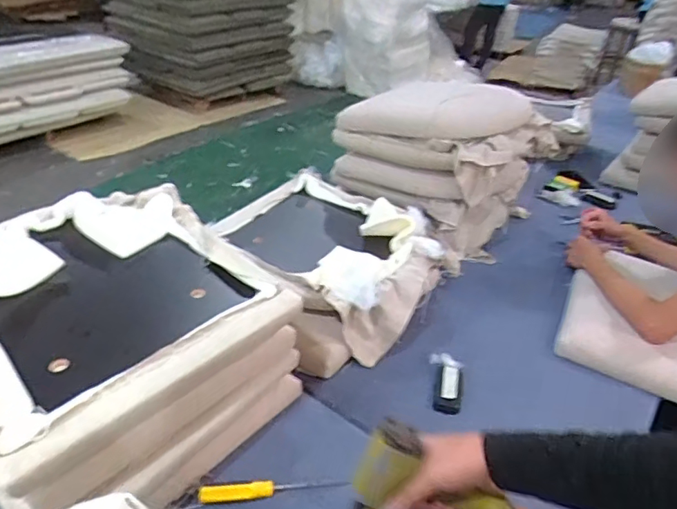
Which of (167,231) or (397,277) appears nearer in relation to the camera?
(167,231)

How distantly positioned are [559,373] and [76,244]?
96.9cm

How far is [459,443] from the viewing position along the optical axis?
566mm

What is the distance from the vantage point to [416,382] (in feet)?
3.349

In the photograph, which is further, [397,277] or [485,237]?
[485,237]

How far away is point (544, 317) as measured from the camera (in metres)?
1.224

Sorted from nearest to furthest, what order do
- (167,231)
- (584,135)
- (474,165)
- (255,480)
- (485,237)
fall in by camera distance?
(255,480), (167,231), (474,165), (485,237), (584,135)

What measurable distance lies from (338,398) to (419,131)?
66.6cm

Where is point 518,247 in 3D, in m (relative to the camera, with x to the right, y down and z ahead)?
(0.481, -0.018, 1.390)

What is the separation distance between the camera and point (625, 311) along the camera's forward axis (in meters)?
1.117

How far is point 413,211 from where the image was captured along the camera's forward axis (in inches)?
46.57

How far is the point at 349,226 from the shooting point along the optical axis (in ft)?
4.072

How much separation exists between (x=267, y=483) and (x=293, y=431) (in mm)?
110

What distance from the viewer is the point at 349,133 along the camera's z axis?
143.8cm

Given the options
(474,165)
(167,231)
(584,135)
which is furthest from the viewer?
(584,135)

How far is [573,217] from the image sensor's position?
156.3 cm

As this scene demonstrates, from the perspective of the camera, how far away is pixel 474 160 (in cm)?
122.7

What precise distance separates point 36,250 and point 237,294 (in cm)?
32.4

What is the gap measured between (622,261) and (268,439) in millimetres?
940

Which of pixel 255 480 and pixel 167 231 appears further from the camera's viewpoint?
pixel 167 231

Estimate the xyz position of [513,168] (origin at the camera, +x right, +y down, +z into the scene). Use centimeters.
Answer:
(43.9, -21.6, 130.5)

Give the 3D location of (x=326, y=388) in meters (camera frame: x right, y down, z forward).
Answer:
(-0.023, 0.256, 0.999)

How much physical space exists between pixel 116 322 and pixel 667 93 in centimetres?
170.7
